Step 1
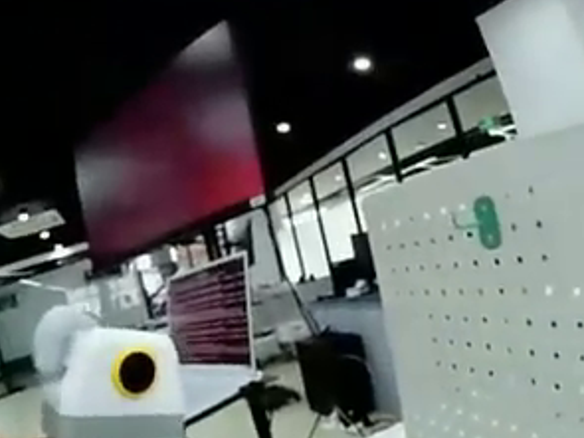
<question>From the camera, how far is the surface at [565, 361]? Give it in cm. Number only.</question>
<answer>26.1</answer>
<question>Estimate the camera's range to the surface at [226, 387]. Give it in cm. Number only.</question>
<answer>73.5</answer>
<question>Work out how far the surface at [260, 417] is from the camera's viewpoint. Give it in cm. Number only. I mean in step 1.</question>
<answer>87.2</answer>
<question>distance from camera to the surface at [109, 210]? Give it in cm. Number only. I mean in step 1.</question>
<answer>91.9</answer>
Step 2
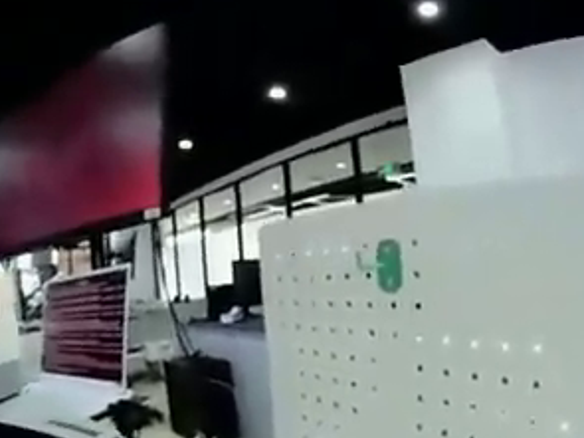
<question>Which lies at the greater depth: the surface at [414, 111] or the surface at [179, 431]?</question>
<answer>surface at [414, 111]</answer>
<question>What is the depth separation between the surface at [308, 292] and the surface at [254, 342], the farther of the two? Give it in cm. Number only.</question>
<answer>185.5</answer>
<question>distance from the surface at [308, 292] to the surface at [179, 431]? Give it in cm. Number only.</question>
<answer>255.7</answer>
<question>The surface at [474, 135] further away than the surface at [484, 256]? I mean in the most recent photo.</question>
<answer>yes</answer>
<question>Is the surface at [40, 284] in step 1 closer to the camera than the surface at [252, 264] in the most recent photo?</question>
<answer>no</answer>
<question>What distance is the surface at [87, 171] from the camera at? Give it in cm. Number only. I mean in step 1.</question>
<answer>97.6</answer>
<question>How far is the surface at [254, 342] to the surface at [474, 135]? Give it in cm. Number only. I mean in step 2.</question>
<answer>188.1</answer>
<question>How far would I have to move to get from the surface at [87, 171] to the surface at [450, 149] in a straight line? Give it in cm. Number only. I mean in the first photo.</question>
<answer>366.9</answer>
